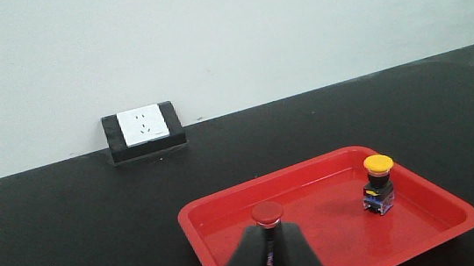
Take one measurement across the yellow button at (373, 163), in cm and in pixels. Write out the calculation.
Physical size ≈ 3.8 cm
Edge pixels: (363, 163), (392, 163)
Apparent size = 392 - 363 = 29 px
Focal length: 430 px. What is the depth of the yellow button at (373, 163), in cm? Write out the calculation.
Depth = focal length * physical size / apparent size = 430 * 3.8 / 29 = 56.3 cm
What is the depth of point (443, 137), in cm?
79.6
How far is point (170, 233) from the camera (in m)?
0.628
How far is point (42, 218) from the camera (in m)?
0.711
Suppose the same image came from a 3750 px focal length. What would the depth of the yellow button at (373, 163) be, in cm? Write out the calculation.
Depth = focal length * physical size / apparent size = 3750 * 3.8 / 29 = 491.4 cm
